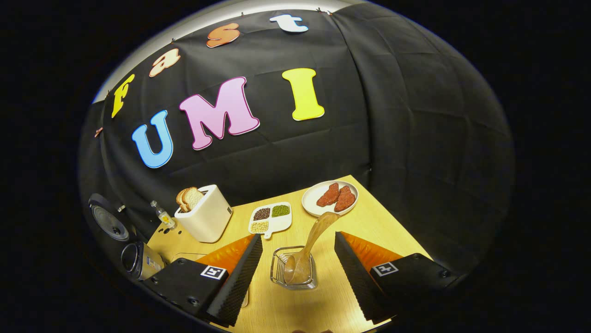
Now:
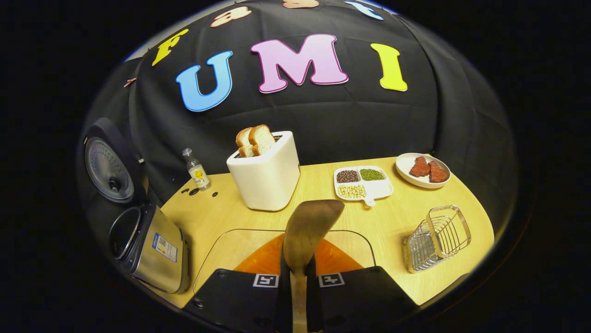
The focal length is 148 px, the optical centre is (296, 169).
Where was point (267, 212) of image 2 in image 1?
[208, 243]
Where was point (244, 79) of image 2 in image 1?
[181, 137]
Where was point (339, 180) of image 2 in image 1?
[254, 218]
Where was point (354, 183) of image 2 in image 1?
[264, 219]
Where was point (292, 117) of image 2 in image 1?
[222, 167]
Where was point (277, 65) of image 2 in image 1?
[201, 123]
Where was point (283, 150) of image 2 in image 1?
[207, 203]
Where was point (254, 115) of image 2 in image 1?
[194, 169]
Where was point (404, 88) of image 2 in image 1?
[320, 113]
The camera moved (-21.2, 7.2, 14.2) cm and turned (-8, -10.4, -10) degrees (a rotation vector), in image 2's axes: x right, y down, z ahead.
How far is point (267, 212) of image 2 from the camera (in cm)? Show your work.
Same point in image 1: (208, 243)
Lens distortion: too large to triangulate
Estimated depth: about 36.2 cm
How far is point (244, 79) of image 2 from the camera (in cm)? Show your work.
Same point in image 1: (181, 137)
Lens distortion: too large to triangulate
Estimated depth: about 46.1 cm
